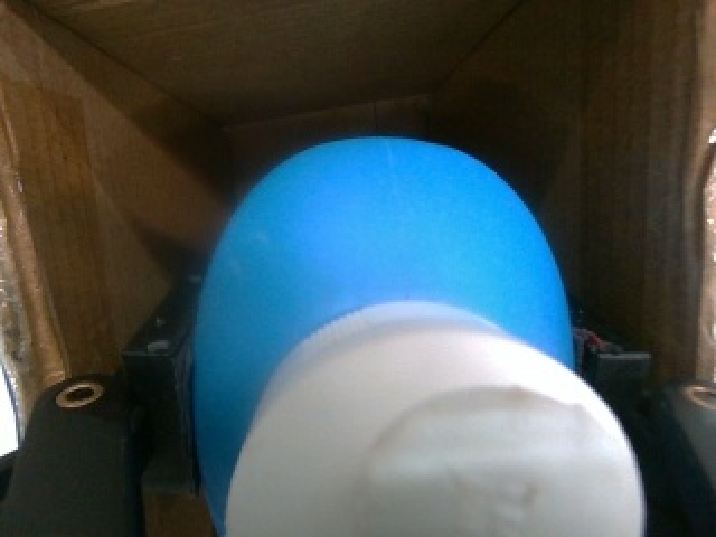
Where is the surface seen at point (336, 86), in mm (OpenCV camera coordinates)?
(-8, -62, 166)

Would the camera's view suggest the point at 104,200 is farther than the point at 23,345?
Yes

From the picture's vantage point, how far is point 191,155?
5.97 inches

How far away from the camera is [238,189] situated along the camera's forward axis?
211 millimetres

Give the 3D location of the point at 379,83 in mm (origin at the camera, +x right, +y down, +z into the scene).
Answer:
(7, -65, 173)

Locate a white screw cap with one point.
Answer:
[432,437]

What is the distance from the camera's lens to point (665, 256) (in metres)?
0.077

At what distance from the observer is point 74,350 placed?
7.1 cm

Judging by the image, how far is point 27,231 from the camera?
2.61 inches

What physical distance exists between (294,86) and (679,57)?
111 millimetres

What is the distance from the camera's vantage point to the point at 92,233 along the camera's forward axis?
85 mm

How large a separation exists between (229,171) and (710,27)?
0.168 metres

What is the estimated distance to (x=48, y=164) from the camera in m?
0.073

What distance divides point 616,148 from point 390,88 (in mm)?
115

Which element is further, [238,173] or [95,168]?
[238,173]

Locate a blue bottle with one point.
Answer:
[388, 249]

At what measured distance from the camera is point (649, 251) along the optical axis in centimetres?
8.0

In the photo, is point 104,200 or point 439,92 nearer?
point 104,200
